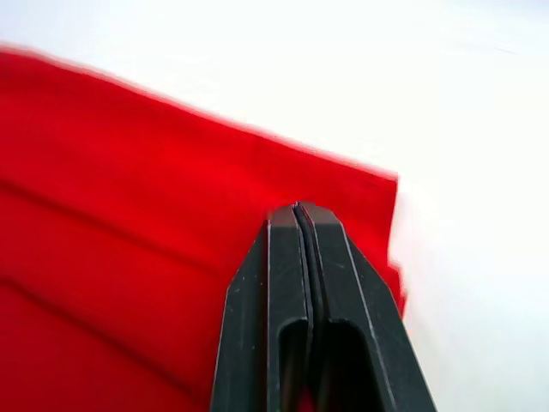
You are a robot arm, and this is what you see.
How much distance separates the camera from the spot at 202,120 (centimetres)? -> 13.7
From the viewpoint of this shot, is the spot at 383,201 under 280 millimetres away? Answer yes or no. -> yes
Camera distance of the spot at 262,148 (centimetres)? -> 12.9
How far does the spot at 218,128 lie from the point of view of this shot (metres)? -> 0.135
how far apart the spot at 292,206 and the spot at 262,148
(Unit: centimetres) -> 4.7
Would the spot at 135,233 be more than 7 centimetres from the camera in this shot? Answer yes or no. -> yes
